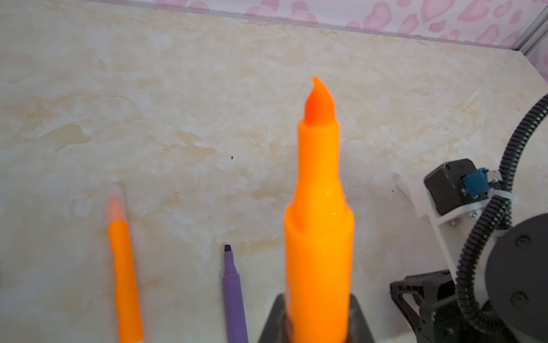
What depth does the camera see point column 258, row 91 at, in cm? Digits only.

40.8

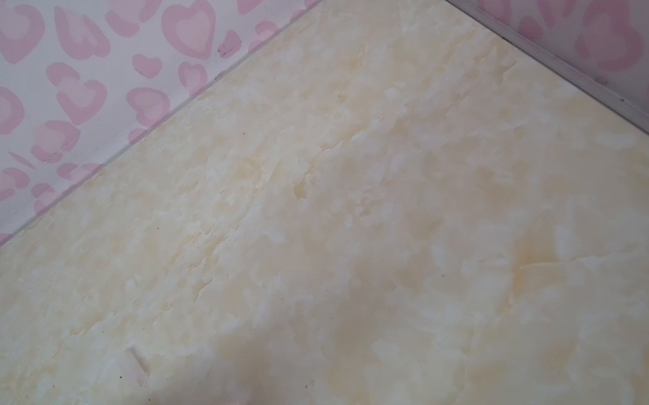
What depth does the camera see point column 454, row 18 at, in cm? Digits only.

39.6

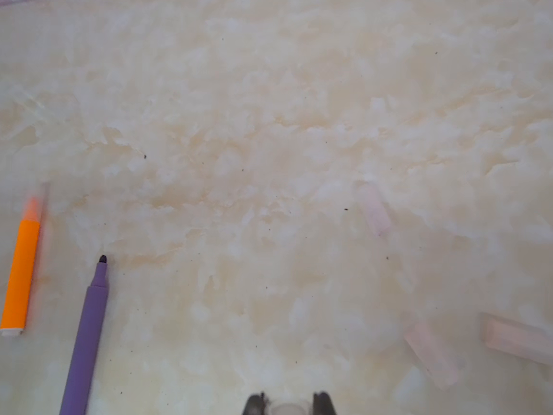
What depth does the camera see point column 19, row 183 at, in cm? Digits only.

34.7

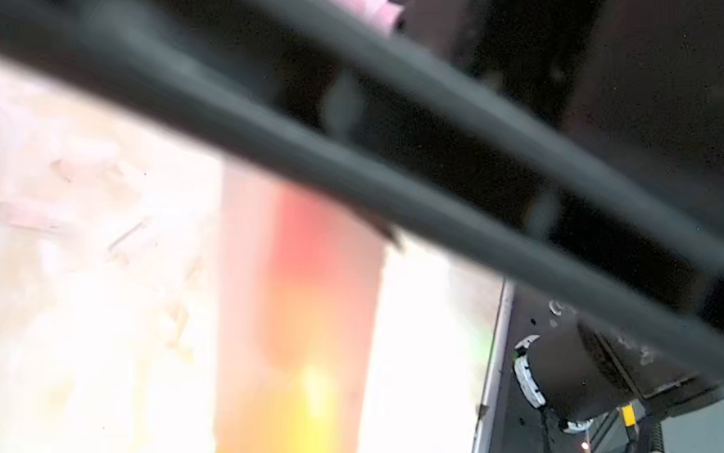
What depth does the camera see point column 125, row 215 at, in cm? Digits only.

33.3

